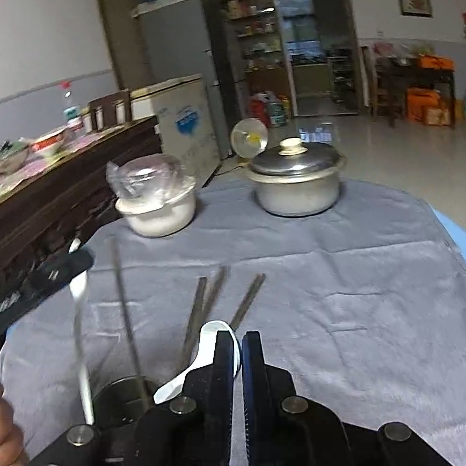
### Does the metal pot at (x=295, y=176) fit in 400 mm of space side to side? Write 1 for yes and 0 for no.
1

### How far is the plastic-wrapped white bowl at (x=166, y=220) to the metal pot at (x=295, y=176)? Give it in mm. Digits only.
275

